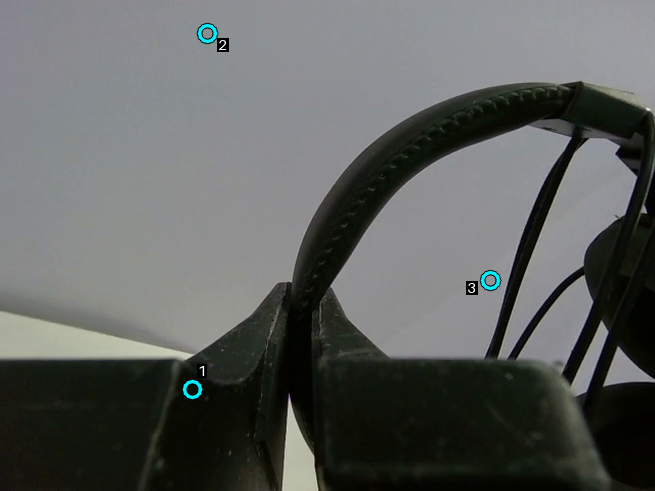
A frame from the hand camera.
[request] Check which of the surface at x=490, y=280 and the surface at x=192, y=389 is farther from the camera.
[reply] the surface at x=490, y=280
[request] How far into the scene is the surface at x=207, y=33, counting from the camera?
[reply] 38.5 centimeters
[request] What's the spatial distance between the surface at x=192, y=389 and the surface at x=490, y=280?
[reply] 84.3 centimeters
